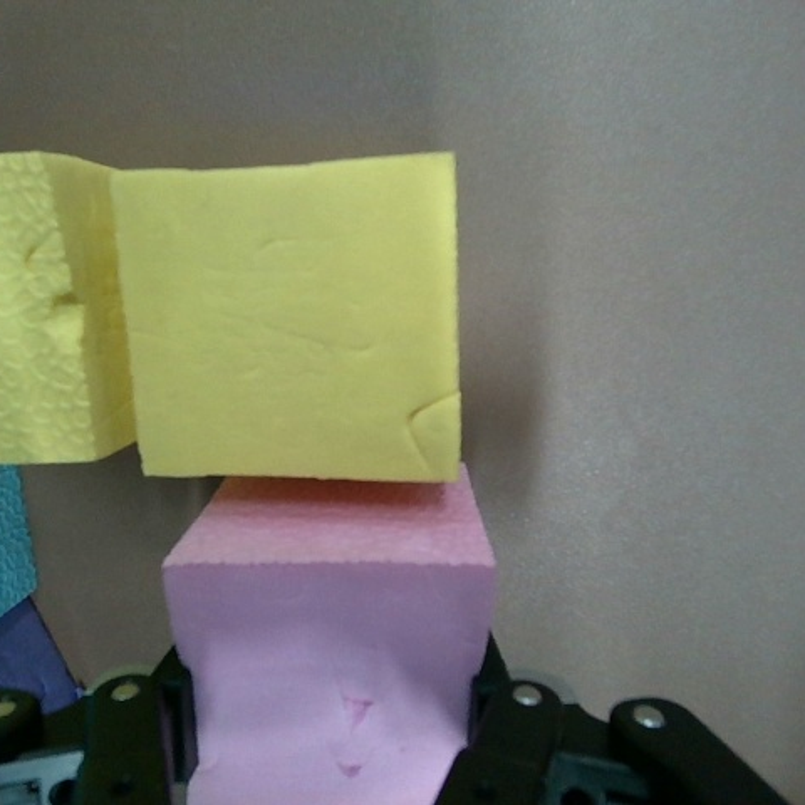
Would shoving the blue block seen at [12, 654] leftward bring it closer to the middle of the picture? -> no
Nudge the yellow block seen at [290, 292] a little rightward in the picture: are the blue block seen at [12, 654] and the yellow block seen at [290, 292] then closer together or further apart? -> further apart
